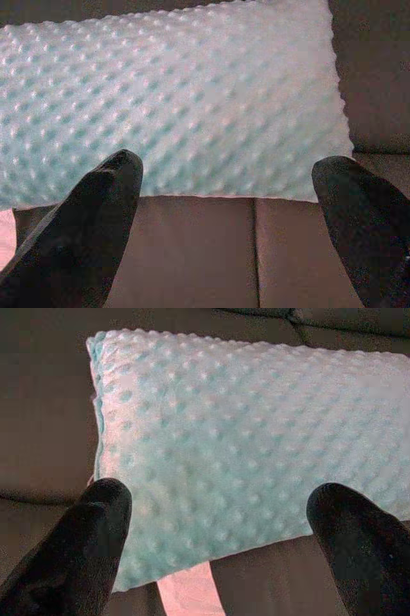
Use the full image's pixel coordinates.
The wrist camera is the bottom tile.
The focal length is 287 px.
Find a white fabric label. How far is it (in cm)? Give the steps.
Pixel: (193, 605)
Opposite edges: (166, 613), (218, 596)
Apparent size = √((218 − 166)² + (613 − 596)²) = 55 px
Actual size ≈ 4.6 cm
Distance = focal length × actual size / apparent size = 287 × 4.6 / 55 = 24.0 cm
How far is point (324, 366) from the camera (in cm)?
29.1
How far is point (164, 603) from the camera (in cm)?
23.3
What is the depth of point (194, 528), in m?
0.214
